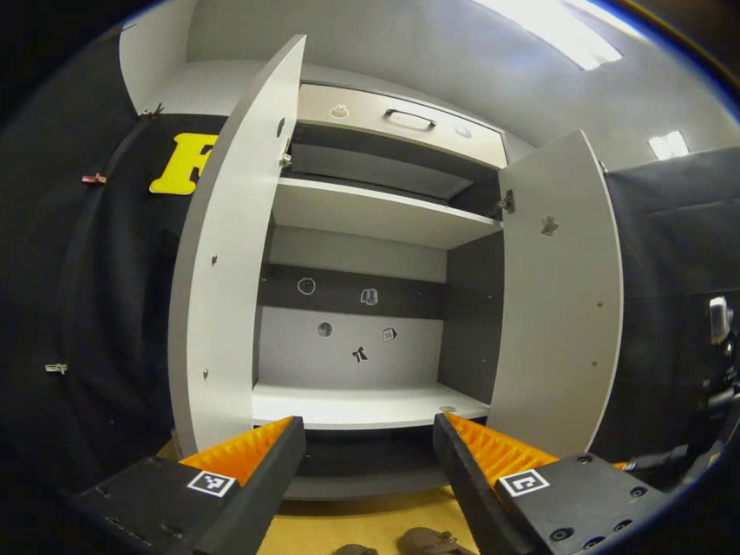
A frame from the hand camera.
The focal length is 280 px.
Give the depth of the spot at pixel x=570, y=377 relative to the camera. 0.315 meters
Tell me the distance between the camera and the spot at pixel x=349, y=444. 0.595 meters
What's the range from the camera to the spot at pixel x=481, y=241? 0.628 meters
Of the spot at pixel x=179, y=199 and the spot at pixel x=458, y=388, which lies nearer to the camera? the spot at pixel x=458, y=388
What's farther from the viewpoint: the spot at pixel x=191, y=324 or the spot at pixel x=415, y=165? the spot at pixel x=415, y=165
